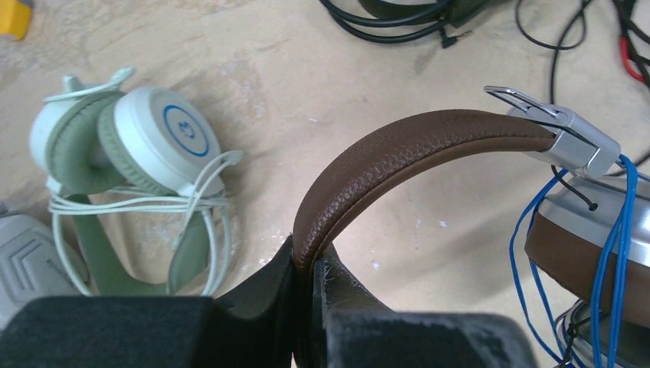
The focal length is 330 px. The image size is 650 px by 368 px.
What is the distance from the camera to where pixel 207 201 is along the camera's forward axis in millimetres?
274

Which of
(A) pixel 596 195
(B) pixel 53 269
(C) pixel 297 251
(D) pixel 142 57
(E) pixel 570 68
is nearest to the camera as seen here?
(C) pixel 297 251

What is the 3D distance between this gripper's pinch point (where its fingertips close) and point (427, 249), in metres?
0.179

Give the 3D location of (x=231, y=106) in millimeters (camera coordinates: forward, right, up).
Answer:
(340, -102, 83)

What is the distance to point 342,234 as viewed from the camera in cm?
31.1

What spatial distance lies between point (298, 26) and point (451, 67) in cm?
15.6

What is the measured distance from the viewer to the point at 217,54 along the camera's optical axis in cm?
34.7

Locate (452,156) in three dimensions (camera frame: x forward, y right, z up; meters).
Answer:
(0.100, 0.037, 0.009)

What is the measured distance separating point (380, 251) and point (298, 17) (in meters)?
0.246

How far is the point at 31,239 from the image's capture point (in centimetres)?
30.5

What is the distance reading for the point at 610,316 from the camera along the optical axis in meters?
0.127

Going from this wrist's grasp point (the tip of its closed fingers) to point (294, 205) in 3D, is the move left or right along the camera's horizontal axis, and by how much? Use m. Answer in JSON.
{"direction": "left", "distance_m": 0.027}

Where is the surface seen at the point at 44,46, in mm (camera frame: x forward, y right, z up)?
(392, -344, 169)

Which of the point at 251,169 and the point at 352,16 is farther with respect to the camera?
the point at 251,169

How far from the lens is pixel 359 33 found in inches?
12.16

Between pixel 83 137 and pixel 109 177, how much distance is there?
6.1cm

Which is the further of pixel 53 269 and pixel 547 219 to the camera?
pixel 53 269

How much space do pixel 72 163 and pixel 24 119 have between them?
8.09 inches

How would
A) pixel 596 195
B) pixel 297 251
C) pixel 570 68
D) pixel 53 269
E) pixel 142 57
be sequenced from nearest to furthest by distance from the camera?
pixel 297 251 < pixel 596 195 < pixel 570 68 < pixel 53 269 < pixel 142 57

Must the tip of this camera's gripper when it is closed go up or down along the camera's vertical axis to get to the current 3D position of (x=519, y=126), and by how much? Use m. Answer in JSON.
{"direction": "up", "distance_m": 0.044}

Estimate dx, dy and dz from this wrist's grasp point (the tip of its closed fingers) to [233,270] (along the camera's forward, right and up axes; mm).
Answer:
(182, -89, -59)

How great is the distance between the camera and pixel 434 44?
30.5cm

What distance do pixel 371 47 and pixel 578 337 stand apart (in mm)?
274

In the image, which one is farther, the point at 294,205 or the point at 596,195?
the point at 294,205

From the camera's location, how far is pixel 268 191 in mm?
328

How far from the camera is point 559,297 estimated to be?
0.274 m

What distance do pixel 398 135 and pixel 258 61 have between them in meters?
0.276
